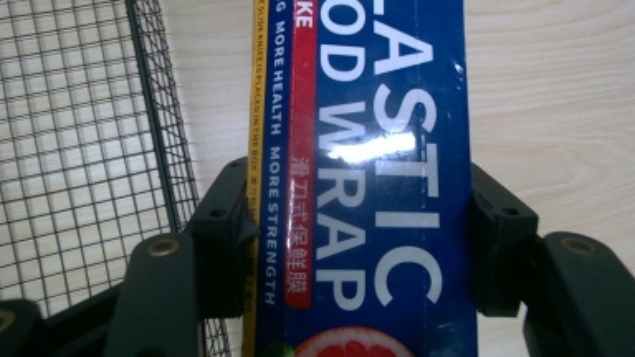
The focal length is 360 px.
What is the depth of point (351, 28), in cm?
8.3
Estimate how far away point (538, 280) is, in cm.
6.9
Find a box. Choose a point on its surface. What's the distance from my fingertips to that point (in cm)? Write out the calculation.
Where the fingertips would meet: pixel (341, 182), depth ~ 11.4 cm
Box: pixel (361, 179), depth ~ 7.8 cm
Forward = object depth - fingertip depth = 7.8 - 11.4 = -3.6 cm
Right of the fingertips ~ 0.1 cm
Down from the fingertips ~ -0.3 cm
Straight-line distance = sqrt(forward**2 + right**2 + down**2) = sqrt((-3.6)**2 + 0.1**2 + (-0.3)**2) = 3.6 cm
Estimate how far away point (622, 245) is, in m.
0.27
